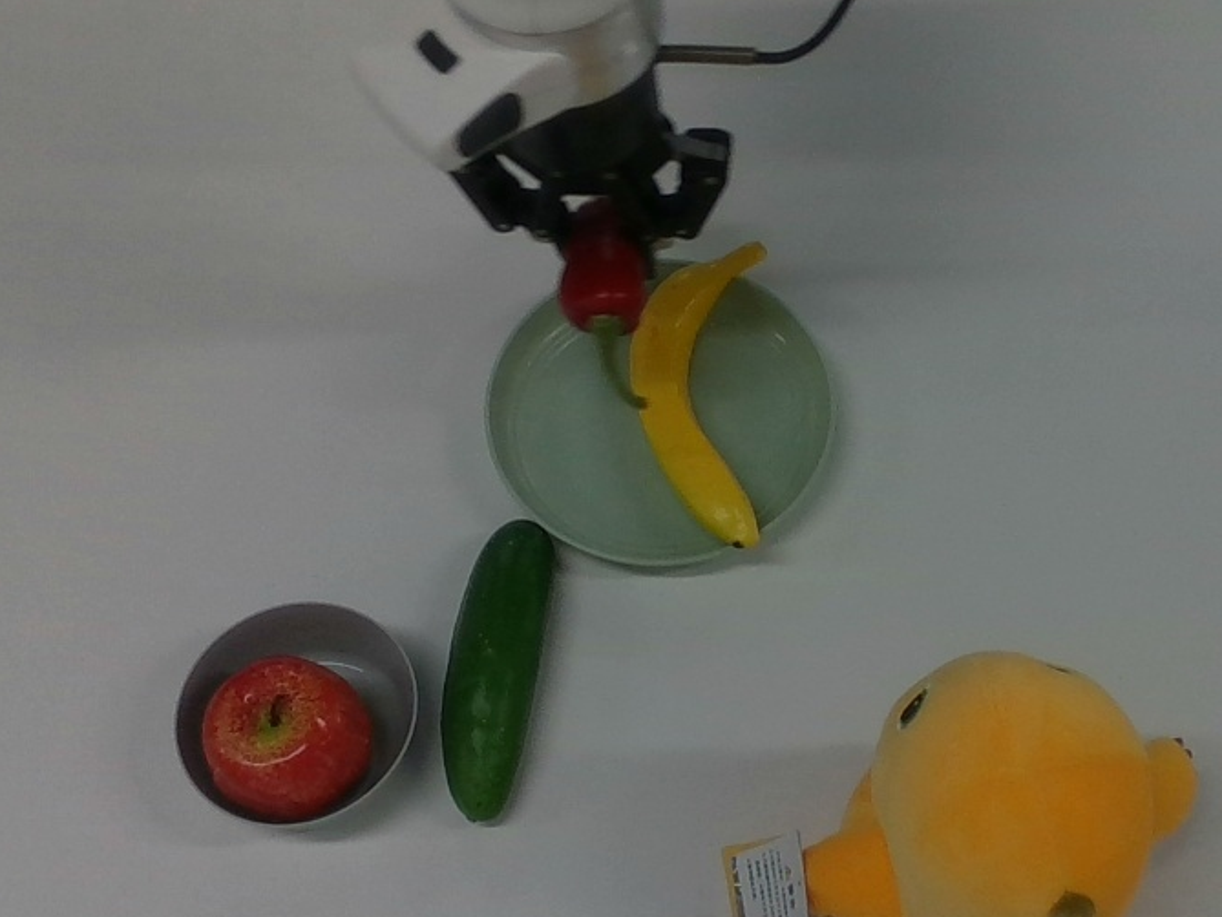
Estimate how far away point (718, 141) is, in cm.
77.3
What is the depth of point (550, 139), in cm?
71.1
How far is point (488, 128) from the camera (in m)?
0.661
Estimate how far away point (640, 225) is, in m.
0.812
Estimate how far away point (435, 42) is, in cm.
65.3
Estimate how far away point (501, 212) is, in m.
0.808
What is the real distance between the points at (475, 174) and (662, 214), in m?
0.094
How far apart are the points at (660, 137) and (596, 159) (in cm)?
4.9
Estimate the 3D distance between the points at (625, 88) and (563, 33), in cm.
6.2
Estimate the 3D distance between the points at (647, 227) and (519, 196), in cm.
6.7
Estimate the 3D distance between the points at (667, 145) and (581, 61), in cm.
11.0
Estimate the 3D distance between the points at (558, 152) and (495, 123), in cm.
6.0
